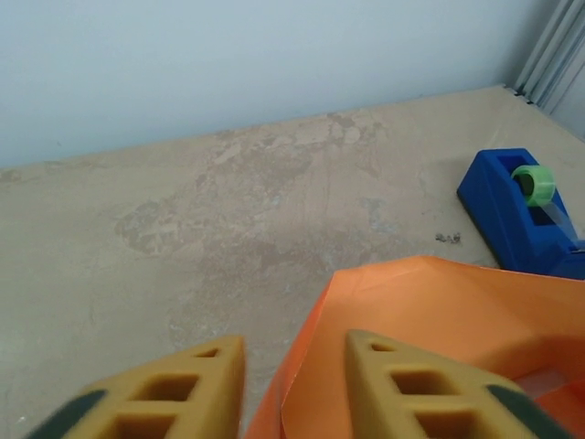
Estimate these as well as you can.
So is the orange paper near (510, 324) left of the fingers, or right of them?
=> Pretty sure it's right.
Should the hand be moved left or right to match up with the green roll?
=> Right, judging by the image.
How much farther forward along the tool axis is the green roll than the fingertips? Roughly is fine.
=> Around 26 cm forward.
